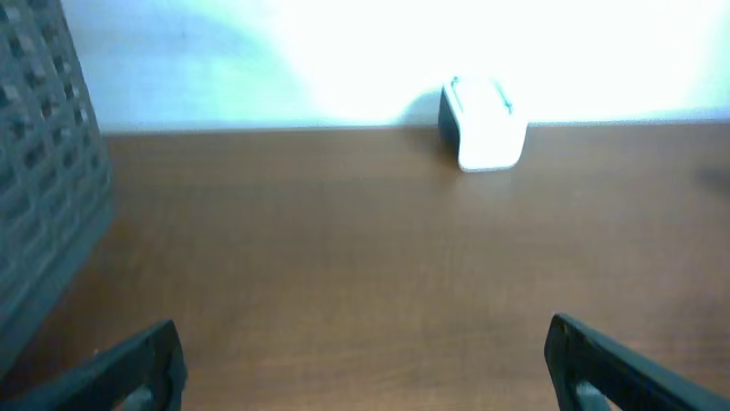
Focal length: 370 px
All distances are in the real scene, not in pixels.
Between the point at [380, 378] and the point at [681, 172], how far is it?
The segment joining the point at [681, 172] and the point at [380, 378] has a length of 50.1 cm.
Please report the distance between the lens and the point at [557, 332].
In this image, the depth of the point at [557, 332] is roughly 9.1 cm.
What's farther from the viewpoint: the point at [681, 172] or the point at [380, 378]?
Seen from the camera, of the point at [681, 172] and the point at [380, 378] the further one is the point at [681, 172].
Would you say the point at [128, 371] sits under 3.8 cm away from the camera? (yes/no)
no
